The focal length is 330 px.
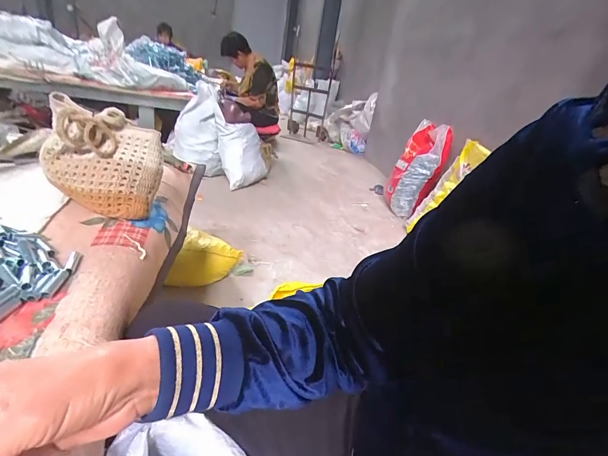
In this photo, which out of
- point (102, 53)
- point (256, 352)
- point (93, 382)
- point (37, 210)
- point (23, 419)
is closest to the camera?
point (23, 419)

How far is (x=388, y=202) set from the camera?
2.559 m

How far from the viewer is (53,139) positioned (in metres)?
0.539

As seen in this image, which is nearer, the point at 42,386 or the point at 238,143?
the point at 42,386

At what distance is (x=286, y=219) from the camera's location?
6.360 feet

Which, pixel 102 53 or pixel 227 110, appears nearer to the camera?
pixel 102 53

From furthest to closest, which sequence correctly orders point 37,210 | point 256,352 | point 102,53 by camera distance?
point 102,53
point 37,210
point 256,352

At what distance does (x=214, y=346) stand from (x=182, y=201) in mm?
561

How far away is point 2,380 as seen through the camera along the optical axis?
194mm

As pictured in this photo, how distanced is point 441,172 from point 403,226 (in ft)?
1.413

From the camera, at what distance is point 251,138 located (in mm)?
2271

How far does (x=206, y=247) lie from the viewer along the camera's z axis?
1.280 m

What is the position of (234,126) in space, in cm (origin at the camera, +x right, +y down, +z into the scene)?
(-45.4, -65.6, 214.0)

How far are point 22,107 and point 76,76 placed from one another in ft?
1.165

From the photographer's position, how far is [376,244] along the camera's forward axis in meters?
2.001

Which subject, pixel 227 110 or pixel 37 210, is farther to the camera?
pixel 227 110

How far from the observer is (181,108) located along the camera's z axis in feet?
7.356

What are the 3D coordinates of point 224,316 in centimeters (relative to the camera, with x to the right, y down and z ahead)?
(-7.0, 7.8, 29.1)

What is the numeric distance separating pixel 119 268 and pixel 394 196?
6.667 ft

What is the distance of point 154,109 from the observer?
87.78 inches

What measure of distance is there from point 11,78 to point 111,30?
2.171 ft

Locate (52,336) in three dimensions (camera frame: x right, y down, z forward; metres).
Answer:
(-0.255, 0.110, 0.335)

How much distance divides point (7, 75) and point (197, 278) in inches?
70.62
